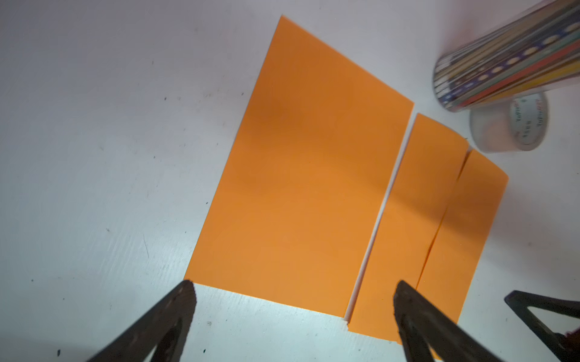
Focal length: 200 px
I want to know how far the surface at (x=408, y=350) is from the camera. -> 8.3 centimeters
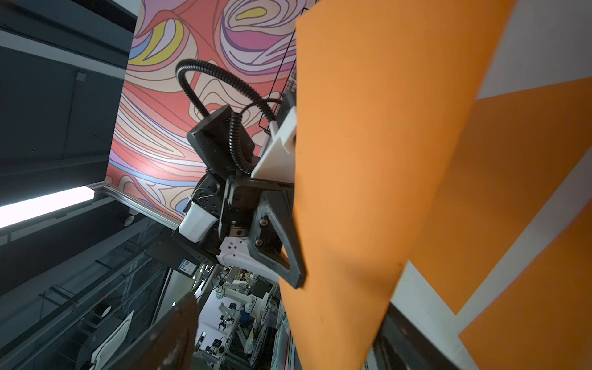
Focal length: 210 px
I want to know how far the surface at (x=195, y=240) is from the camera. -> 47.0 centimeters
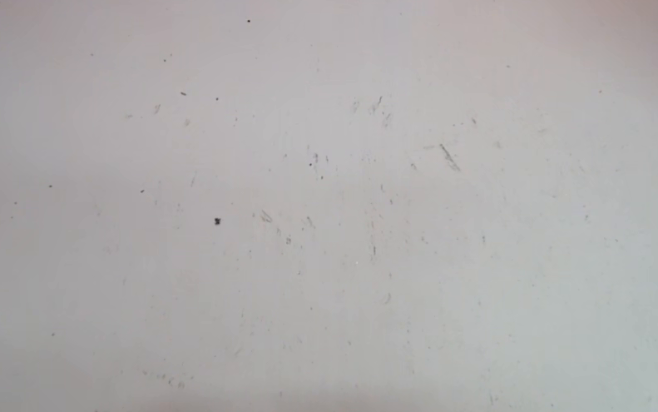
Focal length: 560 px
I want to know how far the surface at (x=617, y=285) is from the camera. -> 20.7 centimeters
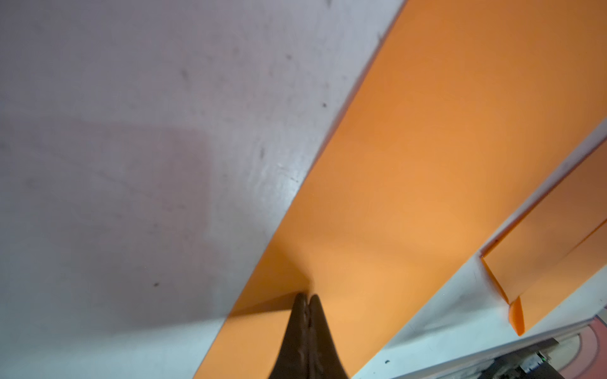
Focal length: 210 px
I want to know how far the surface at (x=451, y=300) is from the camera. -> 15.6 centimeters
